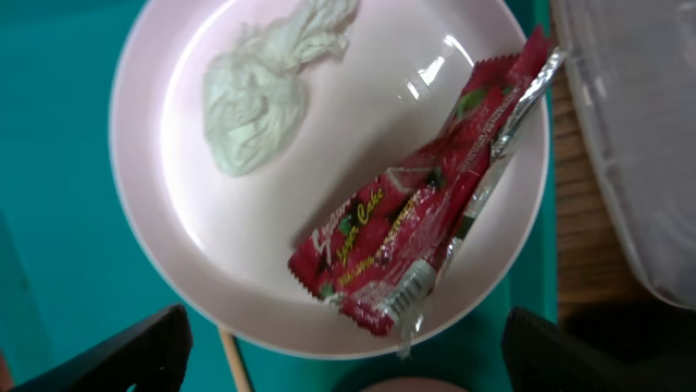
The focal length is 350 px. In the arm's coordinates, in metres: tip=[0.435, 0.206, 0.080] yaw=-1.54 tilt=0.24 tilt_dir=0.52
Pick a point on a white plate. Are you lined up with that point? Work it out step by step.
White plate: pixel (219, 224)
Going straight down, the gripper lands at: (360, 251)
Error right in the image ≈ -0.073 m
Error up in the image ≈ 0.001 m
Image right, in the arm's axes = (cos(yaw), sin(yaw)) = (cos(-1.54), sin(-1.54)) = (0.031, -1.000)
Image up, in the arm's axes = (-sin(yaw), cos(yaw)) = (1.000, 0.031)
Move = error right × image right + error up × image up = -0.073 × (0.031, -1.000) + 0.001 × (1.000, 0.031) = (-0.001, 0.073) m
Goal = tip + move = (0.435, 0.206) + (-0.001, 0.073) = (0.434, 0.279) m
Length of the move = √((-0.001)² + 0.073²) = 0.073 m
Lined up (within 0.02 m)? 0.073 ≥ 0.02, so no
